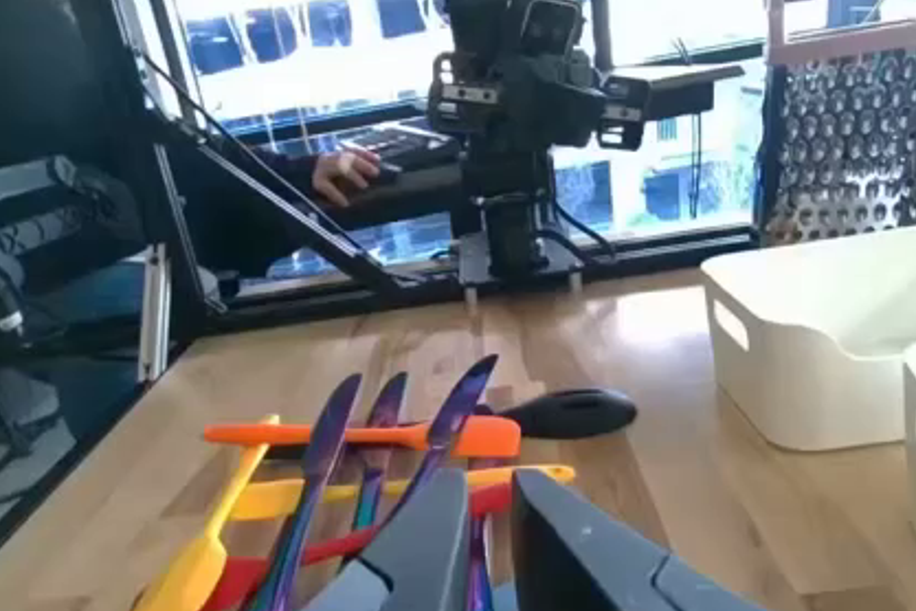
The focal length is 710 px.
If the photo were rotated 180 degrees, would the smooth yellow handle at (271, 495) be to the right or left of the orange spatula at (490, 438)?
right
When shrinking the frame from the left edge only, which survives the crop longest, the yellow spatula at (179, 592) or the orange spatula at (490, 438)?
the orange spatula
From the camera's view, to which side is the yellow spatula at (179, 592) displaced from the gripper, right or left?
left
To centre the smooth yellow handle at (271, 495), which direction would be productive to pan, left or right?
left
